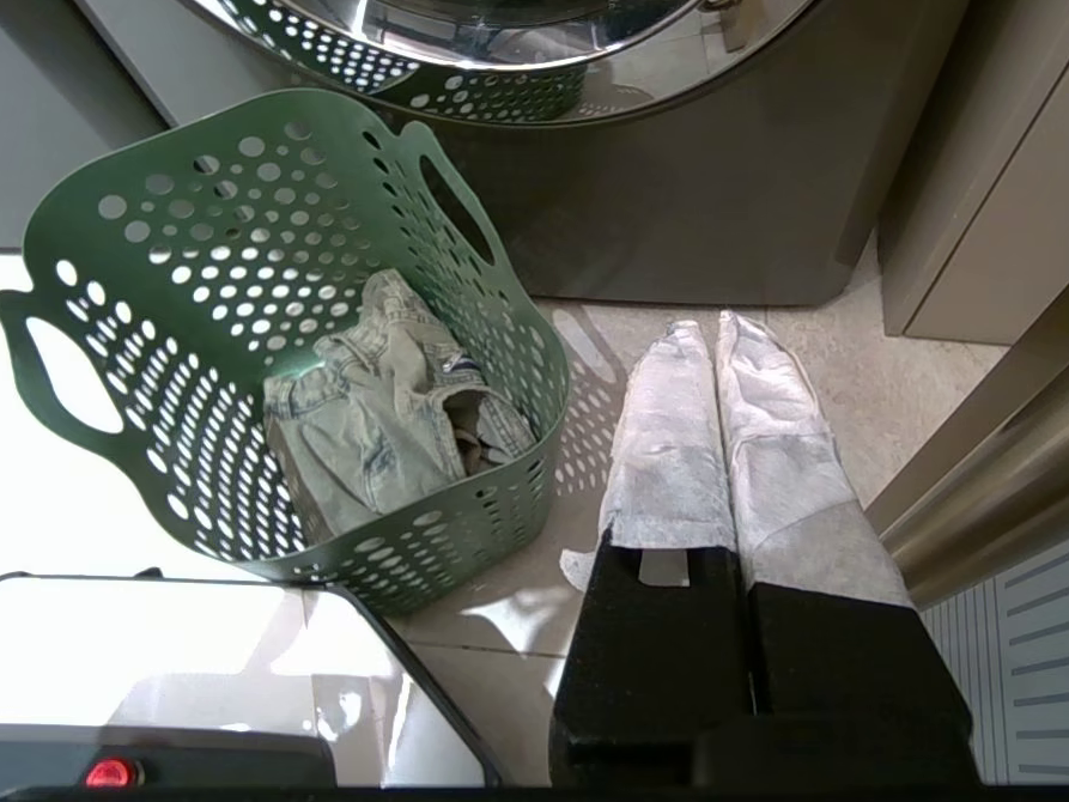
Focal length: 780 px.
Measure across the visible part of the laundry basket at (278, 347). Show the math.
Actual size ≈ 42.9 cm
Edges: (156, 137), (425, 601)
Size in pixels = √((425 − 156)² + (601 − 137)²) = 536 px
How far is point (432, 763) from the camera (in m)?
0.464
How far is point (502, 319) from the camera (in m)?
0.653
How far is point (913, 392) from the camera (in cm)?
86.5
